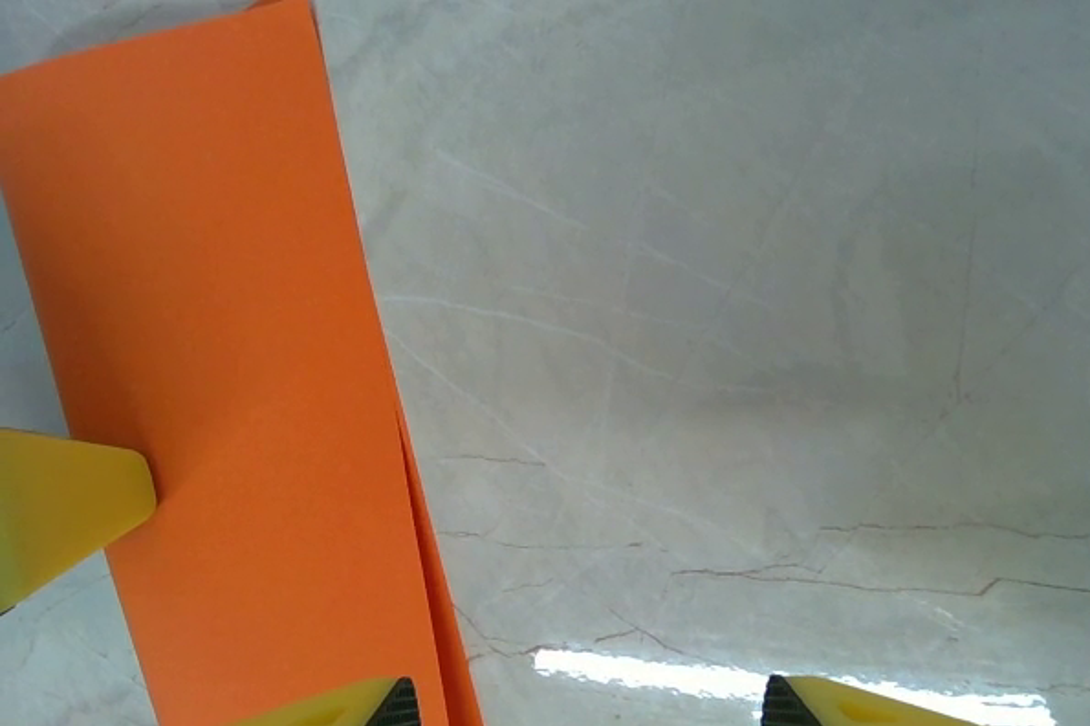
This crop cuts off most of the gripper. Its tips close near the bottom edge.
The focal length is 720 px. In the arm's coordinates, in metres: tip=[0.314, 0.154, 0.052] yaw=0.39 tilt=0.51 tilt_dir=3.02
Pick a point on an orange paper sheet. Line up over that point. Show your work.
Orange paper sheet: at (176, 193)
Going straight down, the gripper lands at: (691, 589)
Gap right in the image ~ -0.118 m
Gap up in the image ~ 0.076 m
Image right, in the arm's axes = (cos(yaw), sin(yaw)) = (cos(0.39), sin(0.39)) = (0.925, 0.380)
Image up, in the arm's axes = (-sin(yaw), cos(yaw)) = (-0.380, 0.925)
Move = gap right * image right + gap up * image up = -0.118 * (0.925, 0.380) + 0.076 * (-0.380, 0.925) = (-0.138, 0.025) m
New position = tip + move = (0.314, 0.154) + (-0.138, 0.025) = (0.176, 0.179) m
Length of the move = sqrt((-0.138)**2 + 0.025**2) = 0.140 m
Lined up before the move (within 0.02 m)? 0.140 >= 0.02, so no
